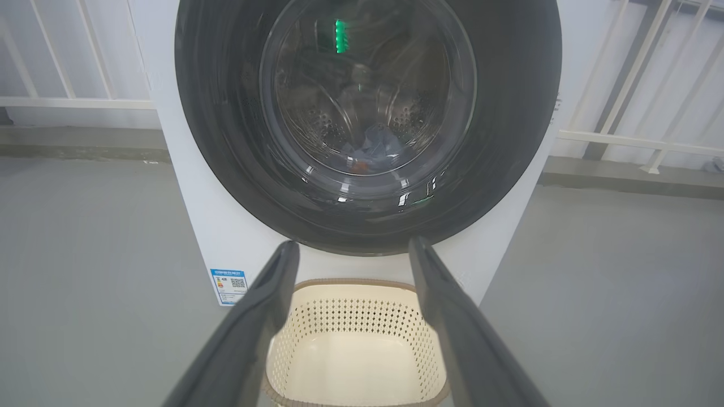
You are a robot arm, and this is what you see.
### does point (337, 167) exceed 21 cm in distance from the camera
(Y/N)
Y

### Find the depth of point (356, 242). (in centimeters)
43.9 cm

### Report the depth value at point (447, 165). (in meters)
0.402 m

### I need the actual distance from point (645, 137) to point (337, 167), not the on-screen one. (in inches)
67.4 in

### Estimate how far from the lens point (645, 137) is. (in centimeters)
130.3 cm

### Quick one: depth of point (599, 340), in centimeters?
56.5 cm

